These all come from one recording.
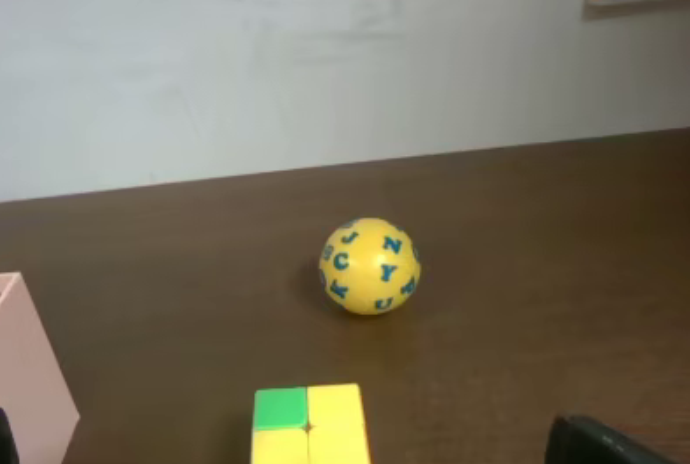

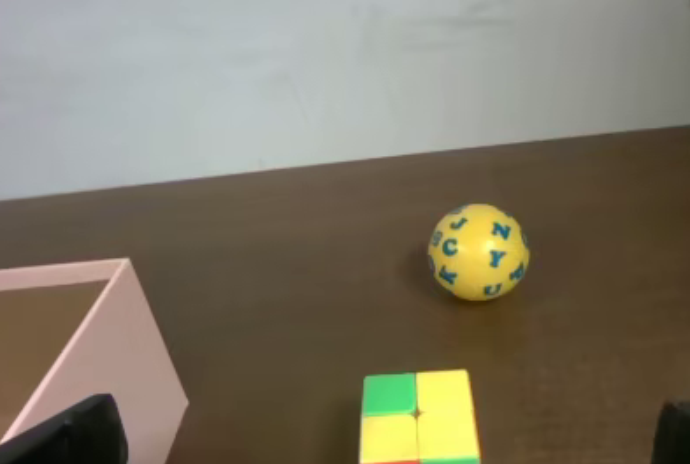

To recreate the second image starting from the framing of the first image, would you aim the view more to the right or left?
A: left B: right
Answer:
A
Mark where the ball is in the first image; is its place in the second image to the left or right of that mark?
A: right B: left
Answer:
A
